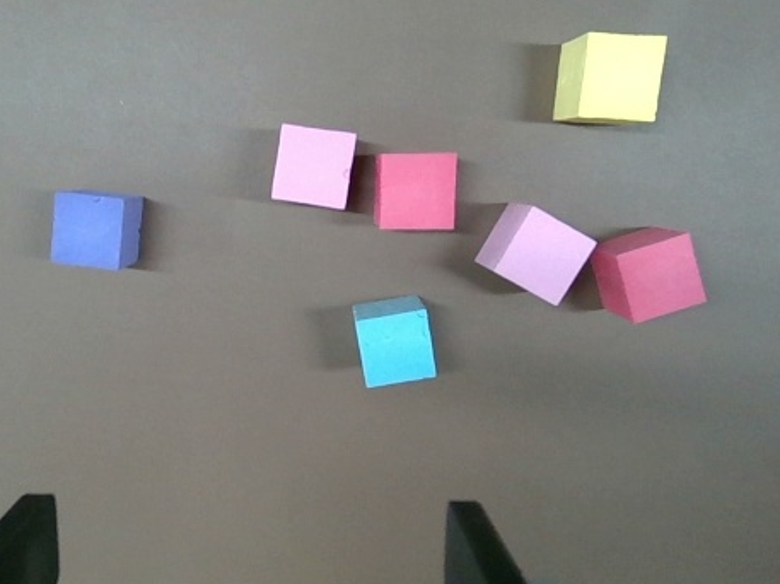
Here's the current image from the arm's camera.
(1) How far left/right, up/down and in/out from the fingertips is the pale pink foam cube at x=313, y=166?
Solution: It's 0.025 m to the right, 0.124 m up and 0.372 m forward.
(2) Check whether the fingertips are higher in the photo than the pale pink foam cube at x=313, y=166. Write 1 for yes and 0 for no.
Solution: 0.
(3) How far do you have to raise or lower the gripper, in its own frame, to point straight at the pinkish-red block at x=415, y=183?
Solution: 0.111 m up.
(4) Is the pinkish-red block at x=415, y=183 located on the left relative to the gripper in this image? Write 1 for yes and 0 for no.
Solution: 0
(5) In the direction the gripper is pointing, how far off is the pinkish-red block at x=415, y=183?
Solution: 0.374 m or so.
